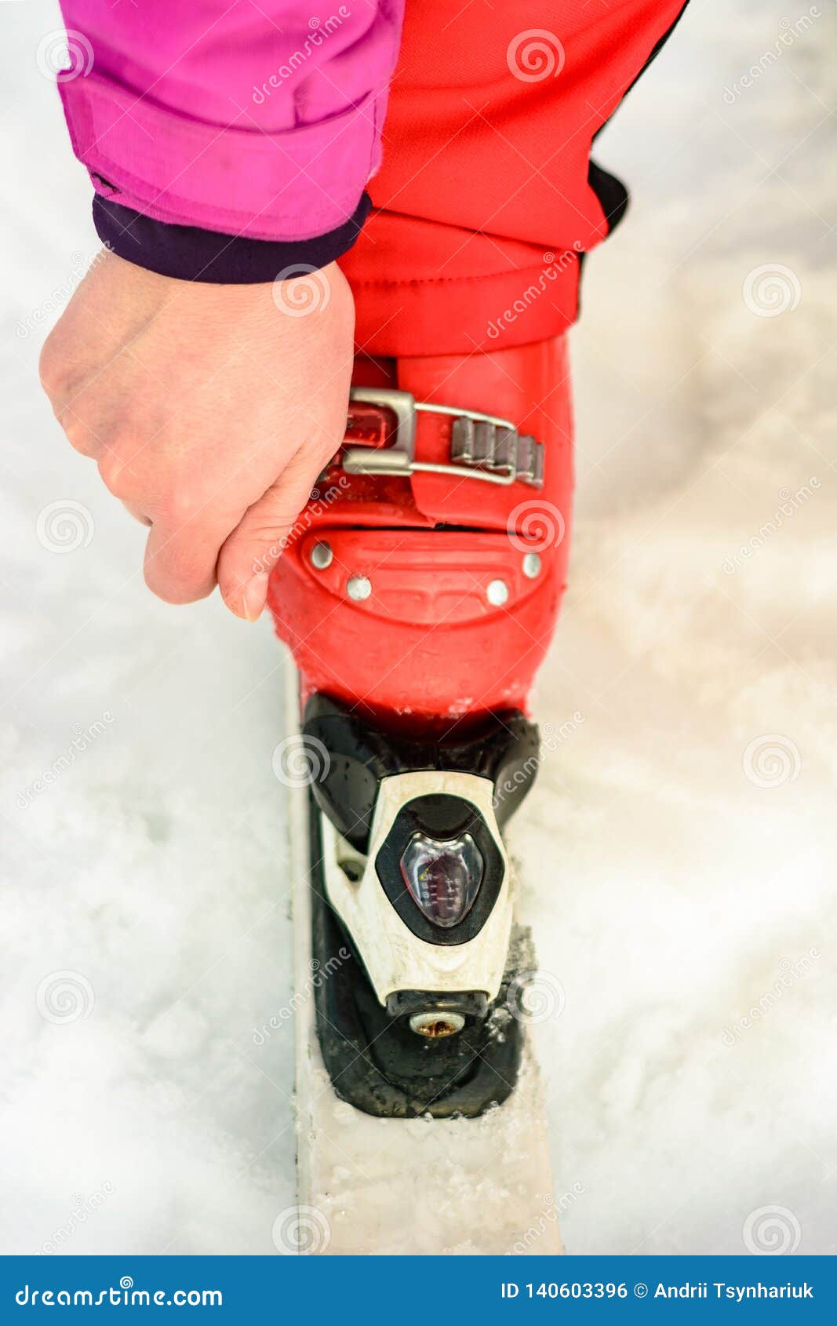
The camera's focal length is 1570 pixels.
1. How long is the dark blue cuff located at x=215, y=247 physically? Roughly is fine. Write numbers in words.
eight centimetres
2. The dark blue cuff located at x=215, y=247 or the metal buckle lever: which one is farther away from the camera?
the metal buckle lever
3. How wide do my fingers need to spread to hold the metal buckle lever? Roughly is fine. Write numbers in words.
three centimetres
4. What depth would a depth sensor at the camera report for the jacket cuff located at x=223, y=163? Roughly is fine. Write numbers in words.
fifty-one centimetres
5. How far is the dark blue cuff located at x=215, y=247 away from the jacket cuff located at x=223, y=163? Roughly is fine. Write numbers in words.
three centimetres
